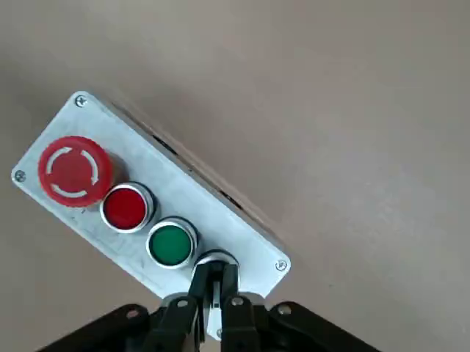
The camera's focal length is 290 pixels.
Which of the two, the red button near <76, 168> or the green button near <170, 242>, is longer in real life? red button
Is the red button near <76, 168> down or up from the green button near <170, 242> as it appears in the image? up
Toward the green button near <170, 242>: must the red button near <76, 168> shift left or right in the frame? right
